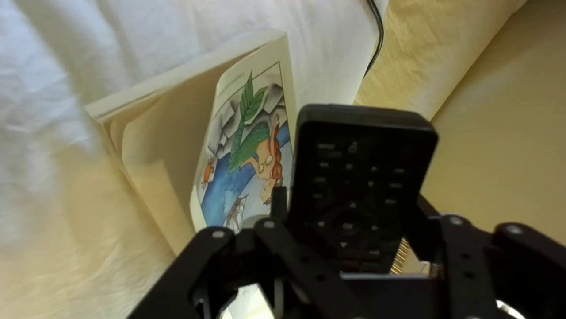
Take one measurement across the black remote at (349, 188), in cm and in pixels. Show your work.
Actual span ≈ 5.4 cm
Opposite edges: (291, 182), (417, 195)
Apparent span = √((417 − 291)² + (195 − 182)²) = 127 px
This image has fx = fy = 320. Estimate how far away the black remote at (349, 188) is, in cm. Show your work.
Depth = focal length × actual span ÷ apparent span = 320 × 5.4 ÷ 127 = 13.6 cm
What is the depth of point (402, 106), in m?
0.91
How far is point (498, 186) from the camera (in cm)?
103.2
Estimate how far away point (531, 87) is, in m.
1.09
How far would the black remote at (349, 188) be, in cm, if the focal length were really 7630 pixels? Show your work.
Depth = focal length × actual span ÷ apparent span = 7630 × 5.4 ÷ 127 = 324.4 cm
